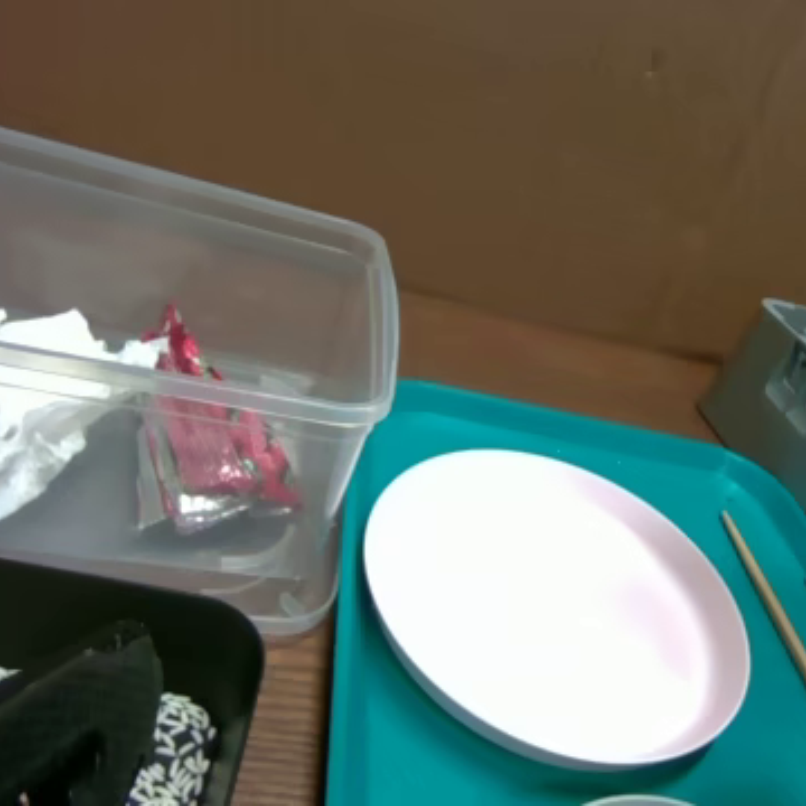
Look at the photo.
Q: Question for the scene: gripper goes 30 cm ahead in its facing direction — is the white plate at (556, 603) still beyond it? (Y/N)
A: N
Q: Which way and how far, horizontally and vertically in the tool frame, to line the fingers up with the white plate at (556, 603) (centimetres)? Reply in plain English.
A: To center the white plate at (556, 603) on the tool axis, the gripper moves 2.2 cm right and 16.7 cm down.
